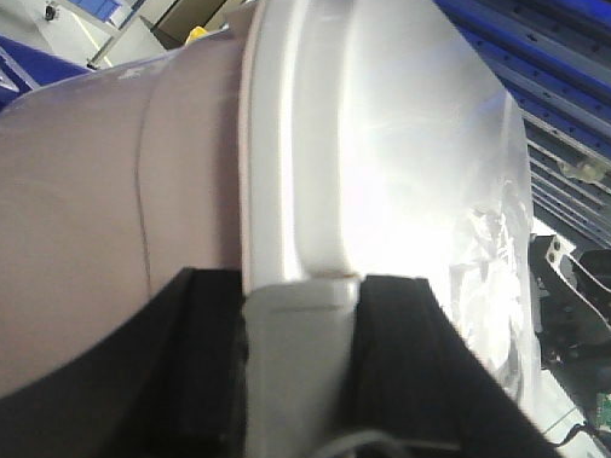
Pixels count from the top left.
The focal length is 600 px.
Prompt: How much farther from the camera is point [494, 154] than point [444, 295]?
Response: 48 mm farther.

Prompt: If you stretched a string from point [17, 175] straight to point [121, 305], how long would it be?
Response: Just about 52 mm.

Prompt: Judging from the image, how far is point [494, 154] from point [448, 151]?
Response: It comes to 50 mm.

